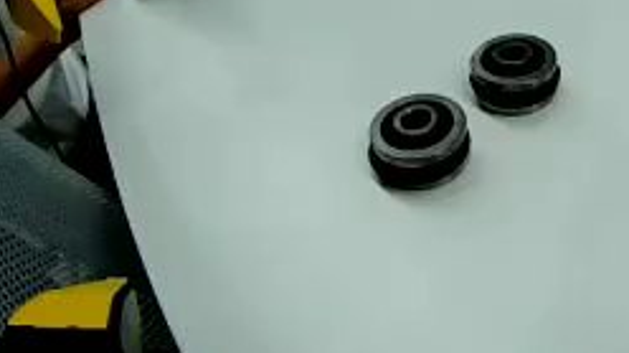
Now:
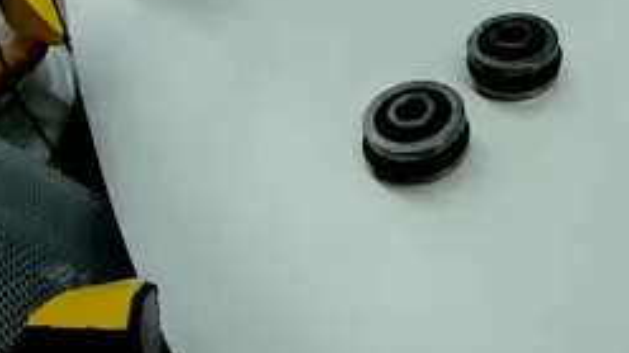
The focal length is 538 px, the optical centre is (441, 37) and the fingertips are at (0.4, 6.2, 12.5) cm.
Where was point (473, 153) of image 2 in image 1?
[473, 163]
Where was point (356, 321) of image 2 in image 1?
[356, 317]
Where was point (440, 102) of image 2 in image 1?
[442, 114]
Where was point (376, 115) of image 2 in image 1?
[382, 124]
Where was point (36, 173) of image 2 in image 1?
[49, 169]
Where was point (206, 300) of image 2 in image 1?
[207, 301]
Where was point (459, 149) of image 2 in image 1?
[460, 158]
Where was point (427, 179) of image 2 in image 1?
[429, 185]
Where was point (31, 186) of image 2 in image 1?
[43, 181]
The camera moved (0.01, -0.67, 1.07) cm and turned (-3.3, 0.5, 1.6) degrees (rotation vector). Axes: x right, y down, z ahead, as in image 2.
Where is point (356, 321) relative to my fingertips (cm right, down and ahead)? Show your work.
Same point in image 1: (356, 317)
Lens distortion: large, but it has little effect on this depth
With the camera's turn undone = (356, 317) rotated by (3.3, -0.5, -1.6) degrees = (361, 281)
Parallax in y = 281 - 321 = -40 px
Pixels from centre = 281 - 37 = 244 px
Depth = (focal length * move down - pixels from centre * move ahead) / parallax = (538 * (-0.67) - 244 * 1.07) / (-40) = (-360.46 - 261.08) / (-40) = -621.54 / (-40) = 15.5 cm
Right of the camera ~ -2.7 cm
Down from the camera ~ 9.1 cm
From the fingertips = (right, down, depth) - fingertips = (-2.7, 9.1, 15.5) - (0.4, 6.2, 12.5) = (-3.1, 2.9, 3.0) cm
Between the fingers? no
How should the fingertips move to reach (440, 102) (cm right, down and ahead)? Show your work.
Same point in image 1: (442, 114)
Lens distortion: small
With the camera's turn undone = (442, 114) rotated by (3.3, -0.5, -1.6) degrees = (439, 83)
Parallax in y = 83 - 102 = -19 px
Pixels from centre = 83 - 37 = 46 px
Depth = (focal length * move down - pixels from centre * move ahead) / parallax = (538 * (-0.67) - 46 * 1.07) / (-19) = (-360.46 - 49.22) / (-19) = -409.68 / (-19) = 21.6 cm
Right of the camera = (x - centre x) * depth / focal length = (440 - 441) * 21.6 / 538 = 0.0 cm
Down from the camera = (y - centre y) * depth / focal length = (102 - 37) * 21.6 / 538 = 2.6 cm
From the fingertips = (right, down, depth) - fingertips = (0.0, 2.6, 21.6) - (0.4, 6.2, 12.5) = (-0.4, -3.6, 9.1) cm
Between the fingers? no
